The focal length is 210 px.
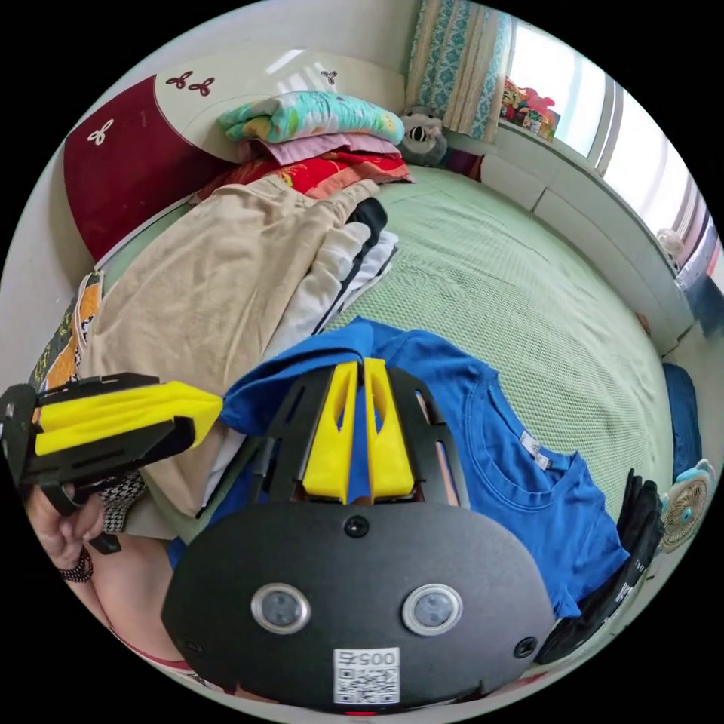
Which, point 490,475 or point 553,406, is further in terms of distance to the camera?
point 553,406

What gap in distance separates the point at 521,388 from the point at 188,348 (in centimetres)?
38.1

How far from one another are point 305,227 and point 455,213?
55.7 centimetres

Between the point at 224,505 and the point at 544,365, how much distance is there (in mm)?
456

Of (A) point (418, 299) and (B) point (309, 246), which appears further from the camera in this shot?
(A) point (418, 299)

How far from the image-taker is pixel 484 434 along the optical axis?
0.672ft

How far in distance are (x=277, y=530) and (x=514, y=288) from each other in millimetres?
471

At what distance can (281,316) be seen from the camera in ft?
0.522

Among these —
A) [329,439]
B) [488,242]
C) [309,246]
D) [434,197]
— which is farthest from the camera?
[434,197]

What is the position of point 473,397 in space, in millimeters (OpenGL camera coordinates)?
(122, -33, -218)

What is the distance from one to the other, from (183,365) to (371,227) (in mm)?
241

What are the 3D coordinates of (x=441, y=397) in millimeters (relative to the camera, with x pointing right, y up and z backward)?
(81, -32, -214)

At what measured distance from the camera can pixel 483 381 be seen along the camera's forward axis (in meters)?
0.226

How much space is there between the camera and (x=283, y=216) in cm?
19.8

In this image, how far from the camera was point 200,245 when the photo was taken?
0.162 meters

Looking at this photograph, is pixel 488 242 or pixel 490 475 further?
pixel 488 242

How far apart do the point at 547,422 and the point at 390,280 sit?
307mm

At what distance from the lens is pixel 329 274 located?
0.161 m

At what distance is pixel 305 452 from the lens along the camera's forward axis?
6.8cm

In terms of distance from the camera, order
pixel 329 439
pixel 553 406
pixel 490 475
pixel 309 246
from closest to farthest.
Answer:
pixel 329 439, pixel 309 246, pixel 490 475, pixel 553 406

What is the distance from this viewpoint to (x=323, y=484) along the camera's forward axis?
61mm

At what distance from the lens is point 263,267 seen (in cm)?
17.4

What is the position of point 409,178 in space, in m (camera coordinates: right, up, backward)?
(0.159, 0.689, -0.578)
